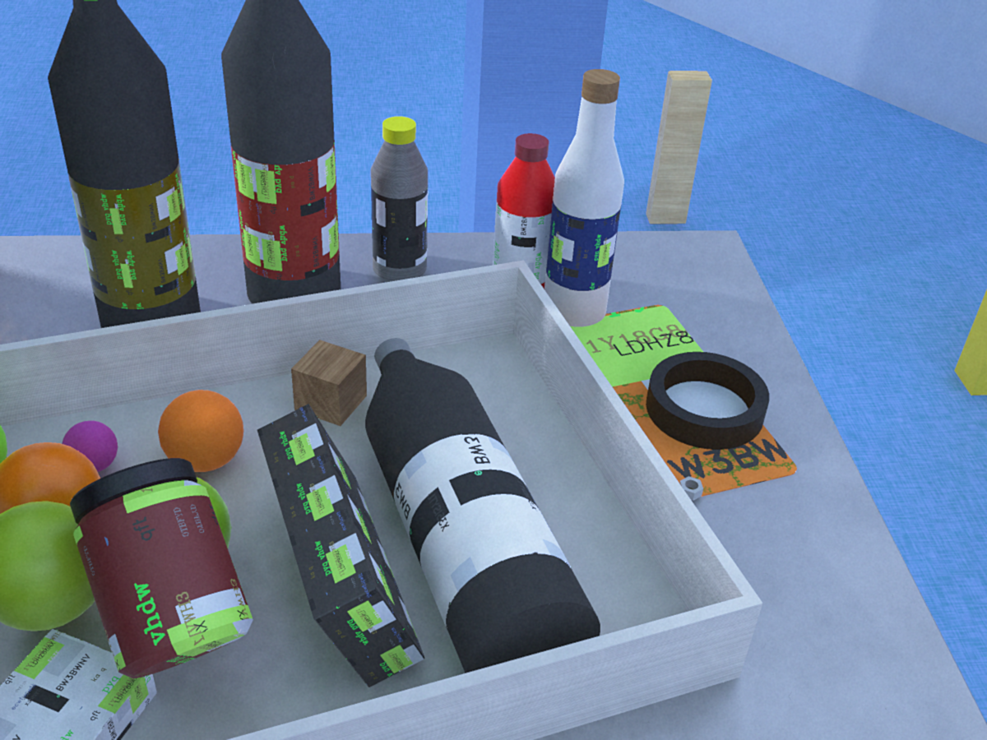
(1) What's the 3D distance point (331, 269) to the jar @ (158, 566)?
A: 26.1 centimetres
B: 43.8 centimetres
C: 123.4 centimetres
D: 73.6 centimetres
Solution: B
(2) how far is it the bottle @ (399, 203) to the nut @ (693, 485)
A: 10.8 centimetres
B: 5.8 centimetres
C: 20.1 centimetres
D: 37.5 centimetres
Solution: D
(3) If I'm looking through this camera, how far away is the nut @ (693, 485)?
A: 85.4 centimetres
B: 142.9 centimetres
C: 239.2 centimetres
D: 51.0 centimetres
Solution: A
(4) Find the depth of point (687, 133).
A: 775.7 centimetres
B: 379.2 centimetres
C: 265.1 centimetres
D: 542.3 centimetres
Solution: C
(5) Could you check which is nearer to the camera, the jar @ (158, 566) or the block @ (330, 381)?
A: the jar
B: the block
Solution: A
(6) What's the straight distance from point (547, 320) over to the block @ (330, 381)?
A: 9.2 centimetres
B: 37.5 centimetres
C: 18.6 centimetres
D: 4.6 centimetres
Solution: C
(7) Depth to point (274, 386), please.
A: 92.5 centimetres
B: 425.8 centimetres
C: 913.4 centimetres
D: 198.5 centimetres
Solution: A
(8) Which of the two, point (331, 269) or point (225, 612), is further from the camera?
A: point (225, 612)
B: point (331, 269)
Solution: B
